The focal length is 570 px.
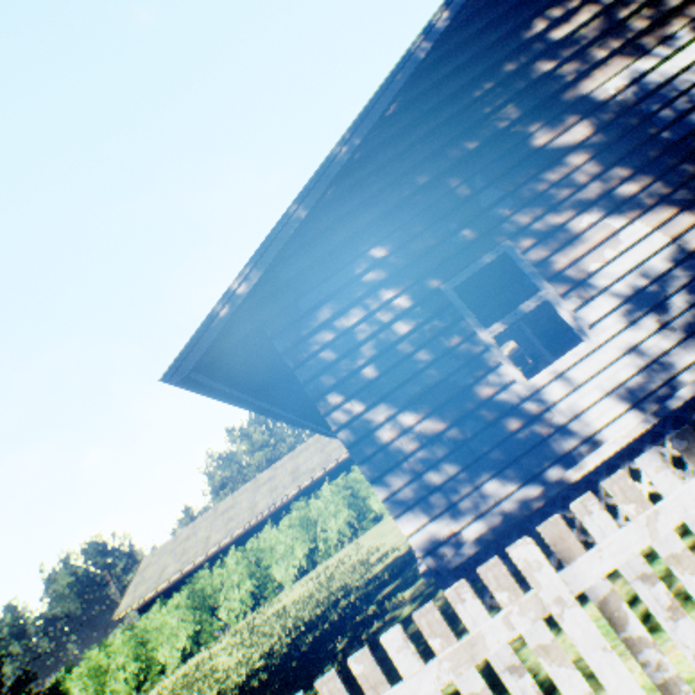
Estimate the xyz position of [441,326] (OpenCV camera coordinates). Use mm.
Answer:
(1110, -281, 7131)

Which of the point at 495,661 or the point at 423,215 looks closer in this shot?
the point at 495,661

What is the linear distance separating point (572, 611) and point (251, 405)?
7.93 meters

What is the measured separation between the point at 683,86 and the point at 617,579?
596 centimetres

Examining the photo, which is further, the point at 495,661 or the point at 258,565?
the point at 258,565

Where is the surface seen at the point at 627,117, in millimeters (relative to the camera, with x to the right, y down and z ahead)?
(3518, -2951, 7451)

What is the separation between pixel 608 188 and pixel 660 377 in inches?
92.1

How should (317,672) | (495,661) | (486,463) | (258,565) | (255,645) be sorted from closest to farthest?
(495,661)
(486,463)
(317,672)
(255,645)
(258,565)

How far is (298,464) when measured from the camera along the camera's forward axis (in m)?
33.5

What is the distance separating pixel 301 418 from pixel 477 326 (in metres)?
9.71

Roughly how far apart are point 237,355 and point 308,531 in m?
21.6

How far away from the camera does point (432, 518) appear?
6.75 m

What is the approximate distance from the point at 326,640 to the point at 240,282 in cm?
820

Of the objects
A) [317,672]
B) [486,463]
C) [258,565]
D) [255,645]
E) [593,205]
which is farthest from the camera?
[258,565]

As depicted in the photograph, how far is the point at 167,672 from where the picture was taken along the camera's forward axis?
2661 cm

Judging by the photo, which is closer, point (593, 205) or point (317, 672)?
point (593, 205)

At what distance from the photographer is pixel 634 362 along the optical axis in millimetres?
6909

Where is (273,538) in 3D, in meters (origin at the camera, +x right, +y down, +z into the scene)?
(-3.67, 8.95, 27.86)

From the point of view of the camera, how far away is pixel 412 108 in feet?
25.2

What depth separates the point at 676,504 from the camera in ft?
9.51

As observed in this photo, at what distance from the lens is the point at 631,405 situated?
683 centimetres

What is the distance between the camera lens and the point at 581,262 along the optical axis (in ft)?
23.5

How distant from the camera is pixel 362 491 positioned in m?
27.8
